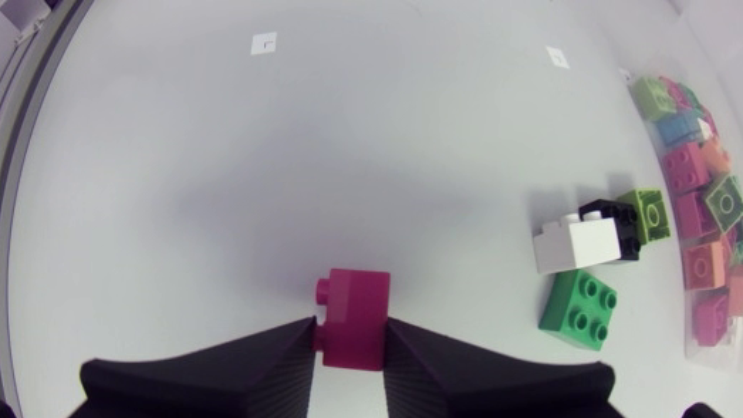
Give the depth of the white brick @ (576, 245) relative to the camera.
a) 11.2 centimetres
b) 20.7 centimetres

a) 11.2 centimetres

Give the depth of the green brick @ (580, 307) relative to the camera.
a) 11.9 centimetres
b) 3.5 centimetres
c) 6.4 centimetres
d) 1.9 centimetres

a) 11.9 centimetres

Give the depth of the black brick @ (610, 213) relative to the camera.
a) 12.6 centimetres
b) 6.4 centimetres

a) 12.6 centimetres

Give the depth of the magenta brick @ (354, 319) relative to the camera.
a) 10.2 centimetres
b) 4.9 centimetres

a) 10.2 centimetres

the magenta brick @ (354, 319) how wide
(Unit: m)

0.021 metres

